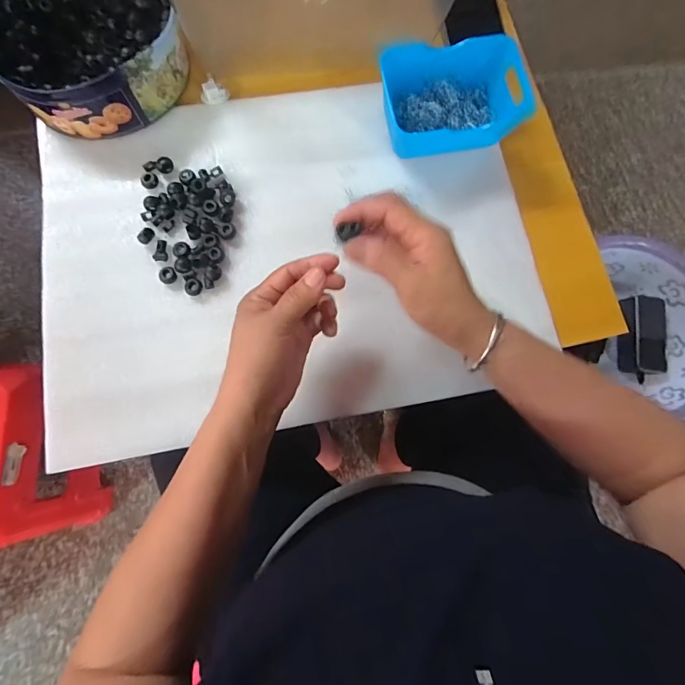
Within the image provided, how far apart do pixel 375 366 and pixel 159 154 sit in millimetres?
334

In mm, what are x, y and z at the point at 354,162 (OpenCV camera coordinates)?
(13, -207, 458)

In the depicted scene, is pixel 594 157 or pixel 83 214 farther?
pixel 594 157

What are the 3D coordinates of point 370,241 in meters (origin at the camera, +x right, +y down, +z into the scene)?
(0.019, -0.075, 0.298)

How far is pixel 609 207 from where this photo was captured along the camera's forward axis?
1.038 metres

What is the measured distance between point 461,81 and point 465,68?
0.044 feet

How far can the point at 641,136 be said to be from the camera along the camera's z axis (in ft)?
3.477

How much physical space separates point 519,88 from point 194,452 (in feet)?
1.549

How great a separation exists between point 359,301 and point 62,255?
0.308 m

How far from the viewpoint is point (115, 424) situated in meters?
0.396

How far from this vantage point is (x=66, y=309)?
40.0 centimetres

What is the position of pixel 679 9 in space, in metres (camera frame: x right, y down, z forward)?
(0.896, -0.888, 1.045)

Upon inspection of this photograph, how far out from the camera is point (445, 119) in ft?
1.486

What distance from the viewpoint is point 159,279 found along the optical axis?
42.1cm

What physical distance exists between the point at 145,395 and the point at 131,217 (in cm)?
19.2

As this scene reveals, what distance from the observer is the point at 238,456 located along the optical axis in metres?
0.316

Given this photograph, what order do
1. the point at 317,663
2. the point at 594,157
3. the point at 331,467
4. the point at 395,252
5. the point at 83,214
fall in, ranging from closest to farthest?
the point at 317,663, the point at 395,252, the point at 83,214, the point at 331,467, the point at 594,157

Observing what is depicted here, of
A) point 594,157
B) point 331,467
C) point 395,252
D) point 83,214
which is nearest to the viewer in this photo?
point 395,252

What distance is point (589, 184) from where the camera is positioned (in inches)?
40.94

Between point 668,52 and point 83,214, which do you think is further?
point 668,52

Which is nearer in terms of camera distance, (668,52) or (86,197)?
(86,197)

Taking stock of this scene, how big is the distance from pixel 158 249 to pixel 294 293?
0.665 feet

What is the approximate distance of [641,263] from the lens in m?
0.752
